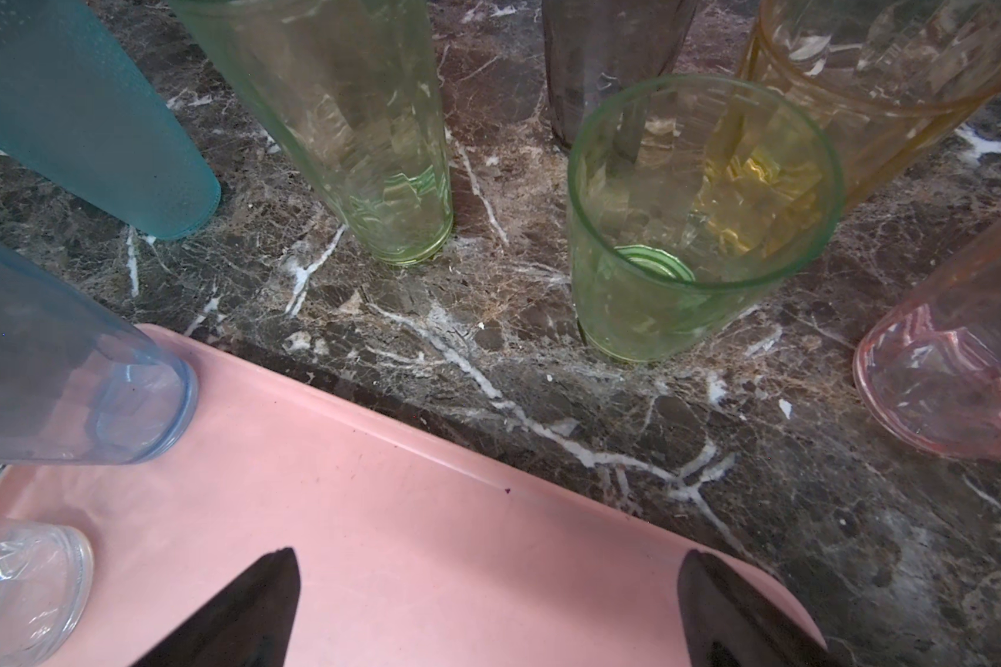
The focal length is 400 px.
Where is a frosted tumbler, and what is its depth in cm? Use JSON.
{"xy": [33, 76], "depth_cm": 17.2}
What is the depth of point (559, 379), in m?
0.20
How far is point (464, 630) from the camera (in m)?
0.17
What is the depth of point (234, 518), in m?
0.20
